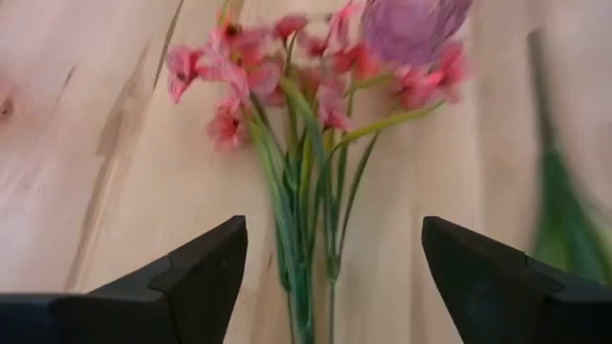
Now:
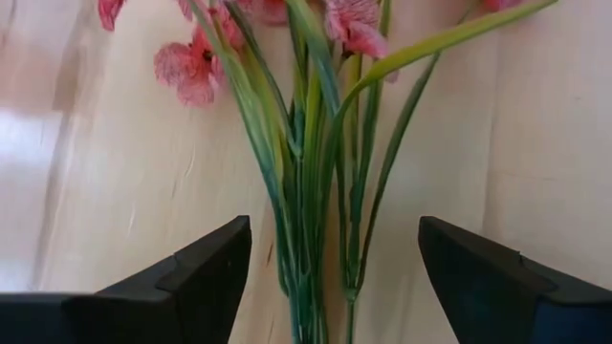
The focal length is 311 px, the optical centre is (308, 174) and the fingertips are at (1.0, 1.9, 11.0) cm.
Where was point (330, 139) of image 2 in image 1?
[320, 176]
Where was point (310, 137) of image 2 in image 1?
[305, 175]
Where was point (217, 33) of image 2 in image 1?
[242, 110]
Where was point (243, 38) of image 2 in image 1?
[257, 115]
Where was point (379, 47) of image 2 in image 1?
[347, 125]
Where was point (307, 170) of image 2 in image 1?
[302, 199]
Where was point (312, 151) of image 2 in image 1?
[306, 184]
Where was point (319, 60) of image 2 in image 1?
[312, 131]
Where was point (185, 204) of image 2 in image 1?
[204, 226]
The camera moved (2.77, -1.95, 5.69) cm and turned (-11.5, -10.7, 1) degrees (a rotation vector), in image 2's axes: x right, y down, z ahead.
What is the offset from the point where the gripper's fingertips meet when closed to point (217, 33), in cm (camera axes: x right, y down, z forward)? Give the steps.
Same point in image 1: (242, 110)
Lens distortion: small
Without the rotation = (242, 110) rotated by (11.5, 10.7, -1) degrees = (297, 44)
Parallax in x = 297 - 217 = 80 px
Pixels from centre = 297 - 308 = -11 px
Depth = (focal length * move right - pixels from centre * move ahead) / parallax = (311 * 2.77 - (-11) * 5.69) / 80 = (861.47 - (-62.59)) / 80 = 924.06 / 80 = 11.6 cm
Right of the camera = (x - centre x) * depth / focal length = (217 - 308) * 11.6 / 311 = -3.4 cm
Down from the camera = (y - centre y) * depth / focal length = (33 - 174) * 11.6 / 311 = -5.3 cm
Offset = (right, down, depth) - fingertips = (-3.4, -5.3, 11.6) - (1.0, 1.9, 11.0) = (-4.4, -7.2, 0.6) cm
Would the fingertips close on that exact spot? no
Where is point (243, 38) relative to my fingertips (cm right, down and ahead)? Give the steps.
Same point in image 1: (257, 115)
Lens distortion: small
Without the rotation = (257, 115) rotated by (11.5, 10.7, -1) degrees = (313, 48)
Parallax in x = 313 - 243 = 70 px
Pixels from centre = 313 - 308 = 5 px
Depth = (focal length * move right - pixels from centre * move ahead) / parallax = (311 * 2.77 - 5 * 5.69) / 70 = (861.47 - 28.45) / 70 = 833.02 / 70 = 11.9 cm
Right of the camera = (x - centre x) * depth / focal length = (243 - 308) * 11.9 / 311 = -2.5 cm
Down from the camera = (y - centre y) * depth / focal length = (38 - 174) * 11.9 / 311 = -5.2 cm
Offset = (right, down, depth) - fingertips = (-2.5, -5.2, 11.9) - (1.0, 1.9, 11.0) = (-3.5, -7.1, 0.9) cm
Would the fingertips close on that exact spot? no
